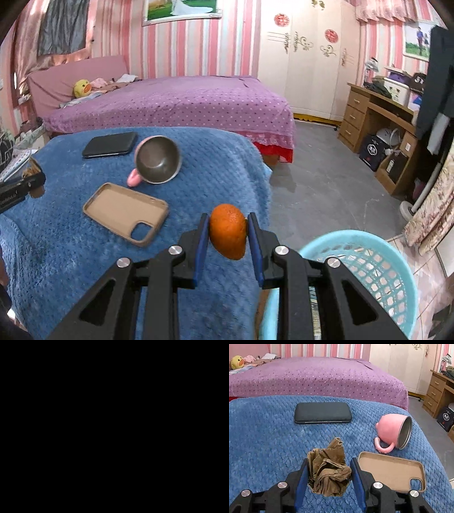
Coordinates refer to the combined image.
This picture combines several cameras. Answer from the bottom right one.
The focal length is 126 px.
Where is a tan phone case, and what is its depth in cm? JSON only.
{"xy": [392, 472], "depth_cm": 20.8}
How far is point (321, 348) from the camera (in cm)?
231.0
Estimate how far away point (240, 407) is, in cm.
35.5
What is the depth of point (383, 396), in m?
0.92
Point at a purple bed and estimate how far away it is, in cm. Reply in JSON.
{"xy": [309, 379], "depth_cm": 87.8}
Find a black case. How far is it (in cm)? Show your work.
Location: (323, 413)
Edges: (294, 413), (351, 412)
Span in pixels = √((351 − 294)² + (413 − 412)²) = 57 px
True span ≈ 15.4 cm
Depth = focal length × true span ÷ span in pixels = 126 × 15.4 ÷ 57 = 34.0 cm
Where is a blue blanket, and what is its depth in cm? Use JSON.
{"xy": [248, 448], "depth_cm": 23.8}
